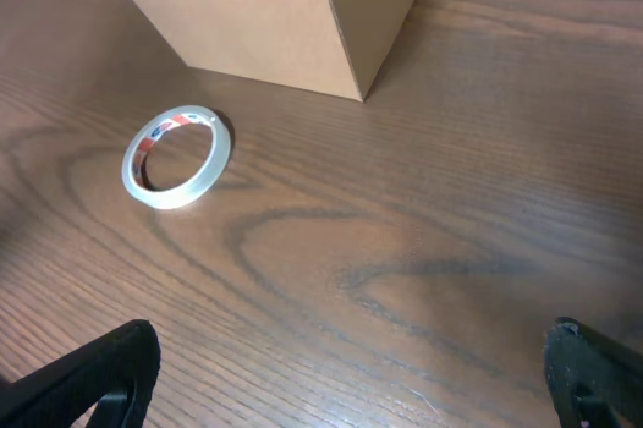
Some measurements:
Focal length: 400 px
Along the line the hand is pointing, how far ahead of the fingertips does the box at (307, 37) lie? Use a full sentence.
Ignoring sideways offset, the box at (307, 37) is ahead of the fingertips along the gripper's pointing direction by 0.225 meters.
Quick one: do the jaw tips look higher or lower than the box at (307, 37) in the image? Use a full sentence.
The jaw tips are lower in the image.
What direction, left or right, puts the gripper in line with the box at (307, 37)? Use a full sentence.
To bring the tool in line with the box at (307, 37), nudge it left.
